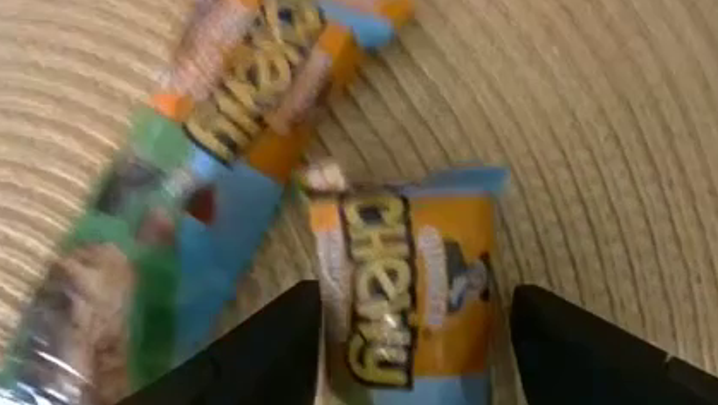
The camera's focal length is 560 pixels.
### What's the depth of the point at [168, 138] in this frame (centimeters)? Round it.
Somewhere near 10cm.

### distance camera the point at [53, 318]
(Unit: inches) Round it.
4in.

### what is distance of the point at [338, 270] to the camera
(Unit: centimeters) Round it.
Approximately 10cm.

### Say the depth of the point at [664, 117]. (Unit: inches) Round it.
It's 5in away.

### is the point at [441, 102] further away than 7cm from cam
yep

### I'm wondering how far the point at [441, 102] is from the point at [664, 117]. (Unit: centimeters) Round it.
Around 5cm.

